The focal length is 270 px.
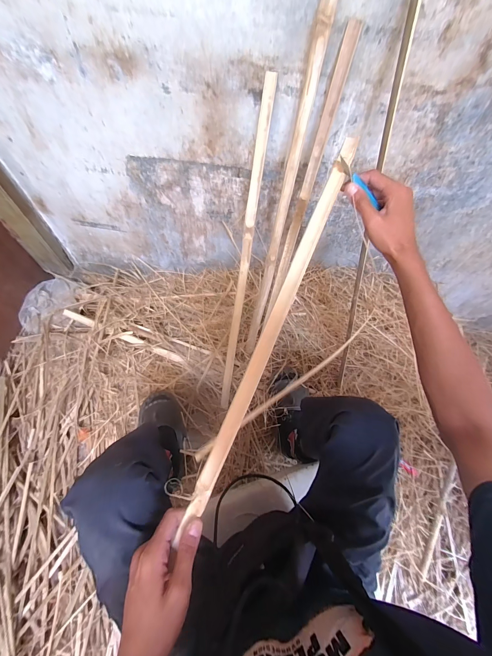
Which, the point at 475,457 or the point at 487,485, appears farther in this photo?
the point at 475,457

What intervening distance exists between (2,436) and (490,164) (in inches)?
58.87

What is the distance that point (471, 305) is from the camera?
3.440 ft

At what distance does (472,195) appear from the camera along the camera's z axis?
0.692 meters

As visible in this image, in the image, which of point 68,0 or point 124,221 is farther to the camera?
point 124,221

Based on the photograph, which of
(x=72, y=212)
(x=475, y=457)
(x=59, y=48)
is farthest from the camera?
(x=72, y=212)

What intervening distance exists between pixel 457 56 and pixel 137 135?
0.675m

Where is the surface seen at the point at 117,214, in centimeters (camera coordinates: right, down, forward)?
(-42.5, -37.7, 89.9)

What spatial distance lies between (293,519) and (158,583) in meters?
0.263

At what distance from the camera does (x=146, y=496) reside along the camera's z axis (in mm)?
375

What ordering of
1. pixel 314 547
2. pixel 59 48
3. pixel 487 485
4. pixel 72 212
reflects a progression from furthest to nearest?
pixel 72 212, pixel 59 48, pixel 314 547, pixel 487 485

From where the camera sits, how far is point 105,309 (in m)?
1.015

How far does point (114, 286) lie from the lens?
1073 millimetres

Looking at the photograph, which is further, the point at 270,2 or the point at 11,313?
the point at 11,313

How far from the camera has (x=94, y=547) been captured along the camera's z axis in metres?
0.338

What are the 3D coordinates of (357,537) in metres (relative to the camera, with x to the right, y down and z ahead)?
(0.176, 0.331, 0.430)

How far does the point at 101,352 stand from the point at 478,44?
3.795 ft

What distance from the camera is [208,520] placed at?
0.512 metres

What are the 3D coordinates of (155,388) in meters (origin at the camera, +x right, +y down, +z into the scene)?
(-0.322, 0.215, 0.972)

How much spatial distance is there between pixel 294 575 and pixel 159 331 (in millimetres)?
764

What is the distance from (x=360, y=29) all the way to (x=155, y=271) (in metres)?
0.904

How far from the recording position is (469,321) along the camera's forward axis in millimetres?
1135

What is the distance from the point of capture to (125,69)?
56.3cm
